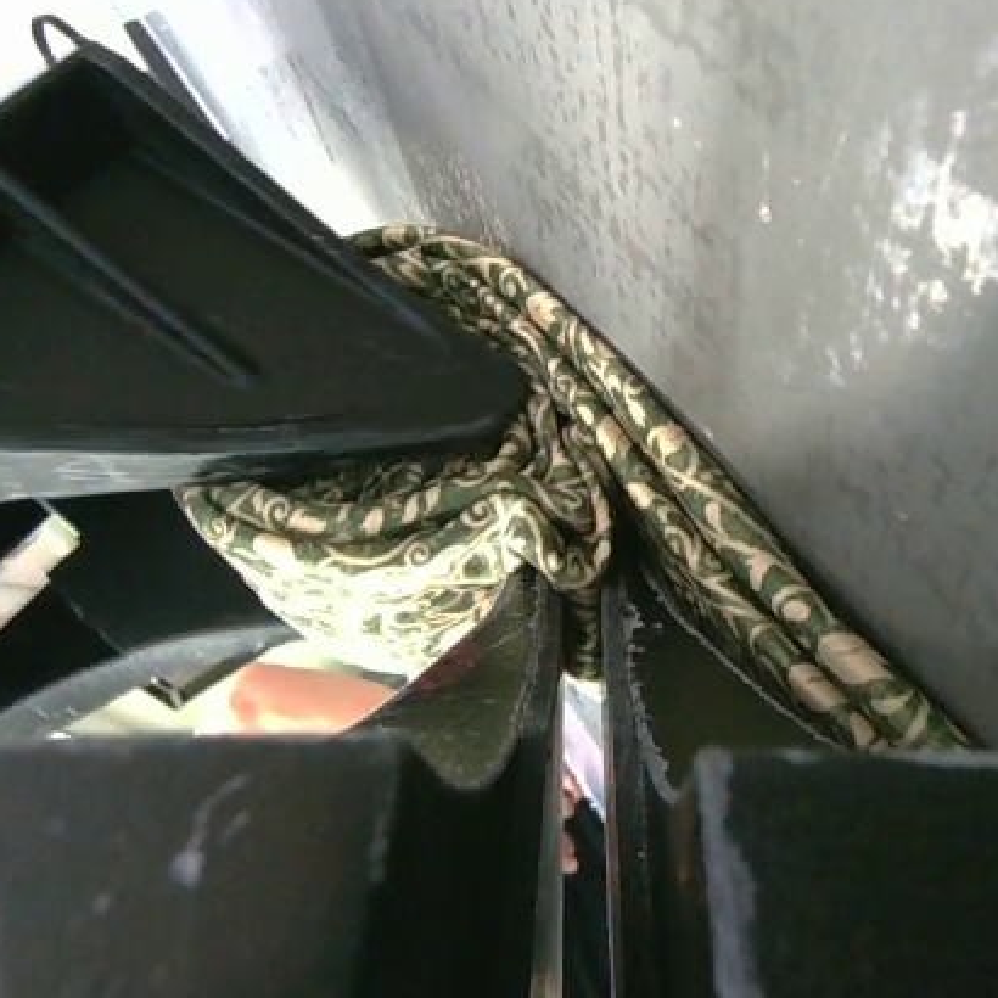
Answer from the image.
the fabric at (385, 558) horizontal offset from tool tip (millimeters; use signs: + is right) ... -25
